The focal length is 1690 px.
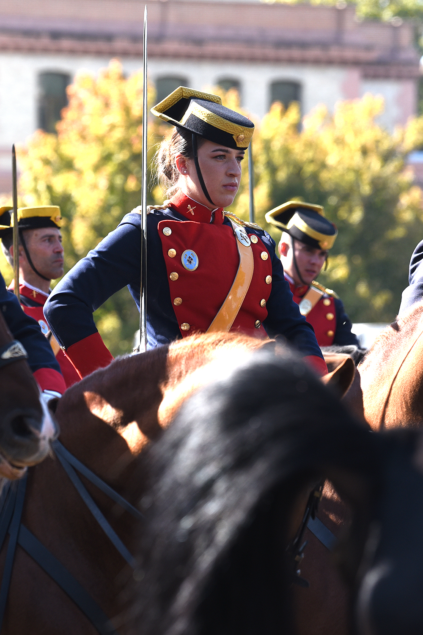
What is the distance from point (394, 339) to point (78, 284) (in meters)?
1.32

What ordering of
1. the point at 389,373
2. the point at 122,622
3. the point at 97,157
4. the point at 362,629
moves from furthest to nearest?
the point at 97,157 → the point at 389,373 → the point at 122,622 → the point at 362,629

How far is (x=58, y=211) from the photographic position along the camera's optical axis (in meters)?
11.8

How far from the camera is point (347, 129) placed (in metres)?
40.9

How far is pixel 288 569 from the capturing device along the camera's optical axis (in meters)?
2.62

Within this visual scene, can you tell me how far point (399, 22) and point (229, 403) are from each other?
58713mm

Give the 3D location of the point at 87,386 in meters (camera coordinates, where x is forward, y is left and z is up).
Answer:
(4.93, 0.36, -0.20)

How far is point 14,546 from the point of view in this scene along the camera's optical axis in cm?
454

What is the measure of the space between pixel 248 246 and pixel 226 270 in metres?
0.28

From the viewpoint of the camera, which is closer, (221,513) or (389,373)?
(221,513)

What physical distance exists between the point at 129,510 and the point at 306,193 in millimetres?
32779

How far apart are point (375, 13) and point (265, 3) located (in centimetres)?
2398

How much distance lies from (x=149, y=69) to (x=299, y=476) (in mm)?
52176

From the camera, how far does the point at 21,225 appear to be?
11.4m

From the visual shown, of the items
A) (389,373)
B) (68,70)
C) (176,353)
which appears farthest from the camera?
(68,70)

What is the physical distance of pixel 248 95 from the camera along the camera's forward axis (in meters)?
55.6

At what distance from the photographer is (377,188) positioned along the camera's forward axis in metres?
38.8

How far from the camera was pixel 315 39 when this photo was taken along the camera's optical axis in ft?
183

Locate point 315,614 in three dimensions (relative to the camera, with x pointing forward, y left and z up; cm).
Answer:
(520, -32, -91)

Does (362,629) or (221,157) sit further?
(221,157)

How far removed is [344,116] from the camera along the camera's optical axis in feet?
138

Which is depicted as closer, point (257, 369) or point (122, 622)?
point (257, 369)

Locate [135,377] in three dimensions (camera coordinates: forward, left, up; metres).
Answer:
(4.71, 0.21, -0.17)
